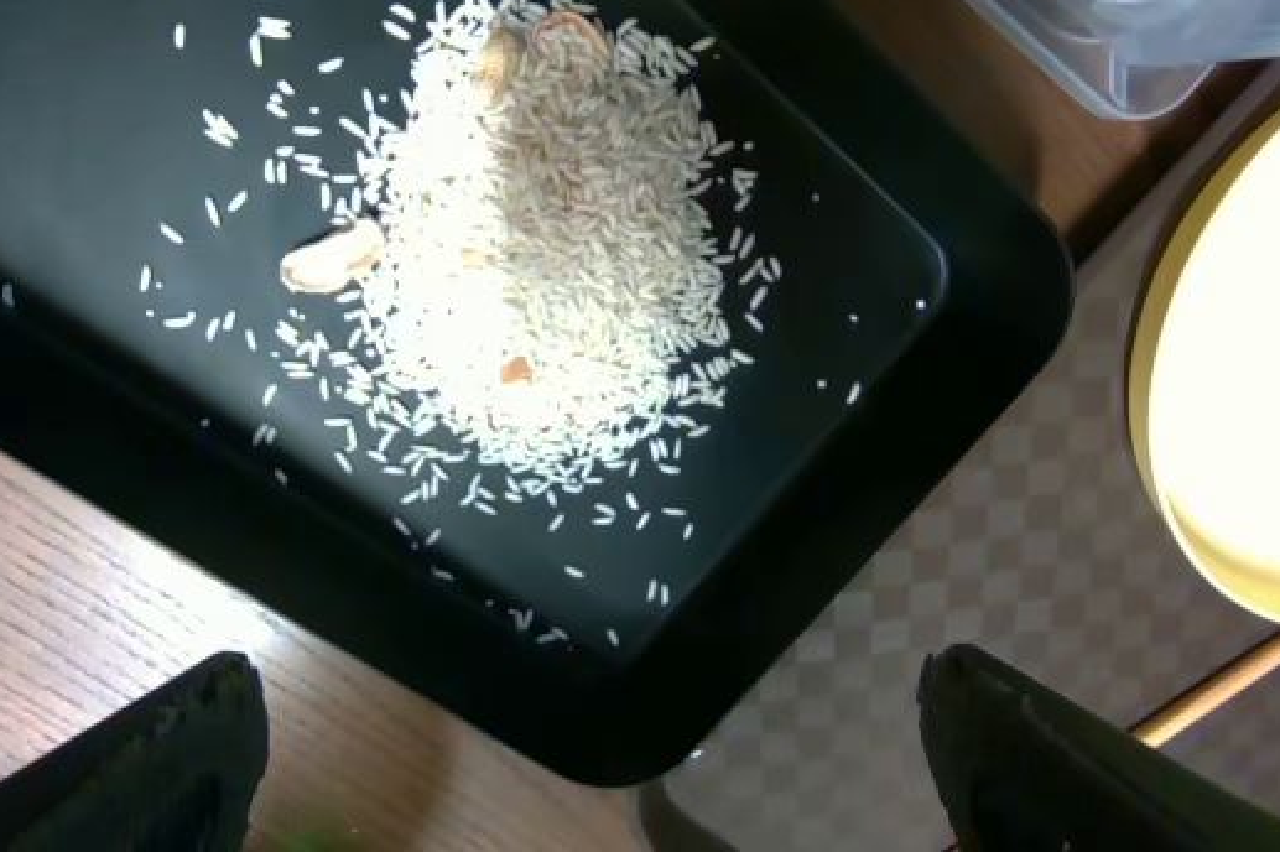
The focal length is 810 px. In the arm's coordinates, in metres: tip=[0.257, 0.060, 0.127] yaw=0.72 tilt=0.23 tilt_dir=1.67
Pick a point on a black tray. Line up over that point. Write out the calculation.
Black tray: pixel (23, 157)
Going straight down, the gripper lands at: (520, 401)
Offset right in the image ≈ -0.120 m
Offset up in the image ≈ 0.062 m
Image right, in the arm's axes = (cos(yaw), sin(yaw)) = (cos(0.72), sin(0.72)) = (0.752, 0.659)
Image up, in the arm's axes = (-sin(yaw), cos(yaw)) = (-0.659, 0.752)
Move = offset right × image right + offset up × image up = -0.120 × (0.752, 0.659) + 0.062 × (-0.659, 0.752) = (-0.131, -0.032) m
New position = tip + move = (0.257, 0.060) + (-0.131, -0.032) = (0.126, 0.028) m
Length of the move = √((-0.131)² + (-0.032)²) = 0.135 m
Already lined up (within 0.02 m)? 0.135 ≥ 0.02, so no
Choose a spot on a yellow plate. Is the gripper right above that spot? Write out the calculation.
Yellow plate: pixel (1251, 380)
Going straight down, the gripper lands at: (520, 401)
Offset right in the image ≈ 0.226 m
Offset up in the image ≈ 0.003 m
Image right, in the arm's axes = (cos(yaw), sin(yaw)) = (cos(0.72), sin(0.72)) = (0.752, 0.659)
Image up, in the arm's axes = (-sin(yaw), cos(yaw)) = (-0.659, 0.752)
Move = offset right × image right + offset up × image up = 0.226 × (0.752, 0.659) + 0.003 × (-0.659, 0.752) = (0.168, 0.151) m
New position = tip + move = (0.257, 0.060) + (0.168, 0.151) = (0.425, 0.211) m
Length of the move = √(0.168² + 0.151²) = 0.226 m
Lined up (within 0.02 m)? 0.226 ≥ 0.02, so no
